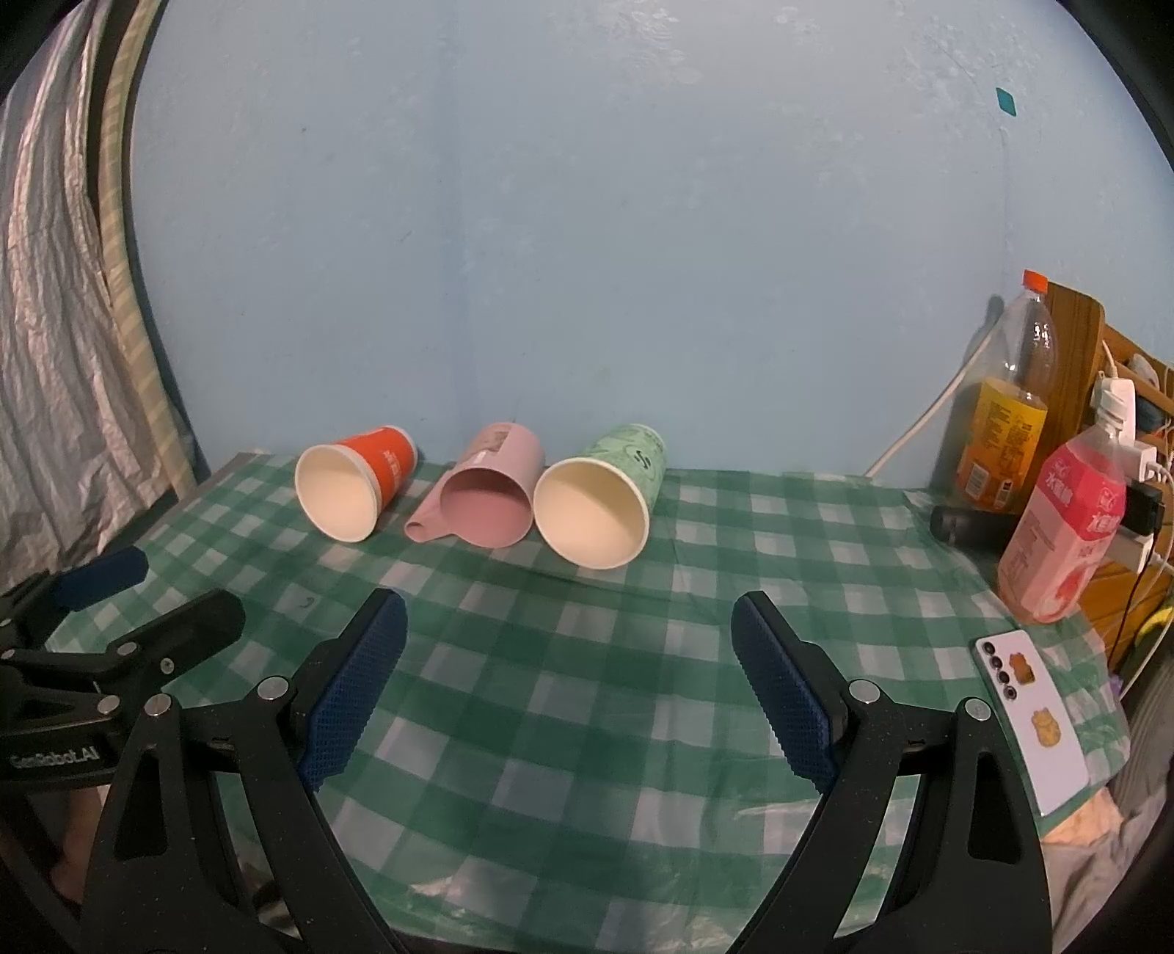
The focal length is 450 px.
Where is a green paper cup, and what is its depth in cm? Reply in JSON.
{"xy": [596, 498], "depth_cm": 36.7}
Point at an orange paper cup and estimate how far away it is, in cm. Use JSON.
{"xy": [344, 481], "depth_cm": 38.5}
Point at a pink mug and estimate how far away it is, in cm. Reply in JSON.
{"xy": [483, 501], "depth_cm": 37.0}
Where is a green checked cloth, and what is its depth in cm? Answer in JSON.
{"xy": [569, 770], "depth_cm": 19.5}
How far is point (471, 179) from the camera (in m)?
0.328
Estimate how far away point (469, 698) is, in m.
0.232
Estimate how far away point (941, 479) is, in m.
0.386
